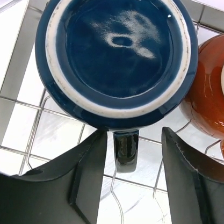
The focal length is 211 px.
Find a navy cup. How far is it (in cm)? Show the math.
Position in the image: (119, 47)
Edge pixels: (63, 109), (181, 3)
Size in pixels = √((181 - 63)² + (109 - 3)²) = 159 px
Actual size ≈ 8.5 cm
Depth = focal length · actual size / size in pixels = 211 · 8.5 / 159 = 11.3 cm
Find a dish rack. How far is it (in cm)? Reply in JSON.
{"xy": [18, 68], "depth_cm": 18.3}
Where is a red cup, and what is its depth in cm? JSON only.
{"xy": [210, 100], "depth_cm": 13.7}
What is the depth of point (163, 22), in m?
0.12
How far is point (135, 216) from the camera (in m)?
0.23
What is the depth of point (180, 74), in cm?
11.1
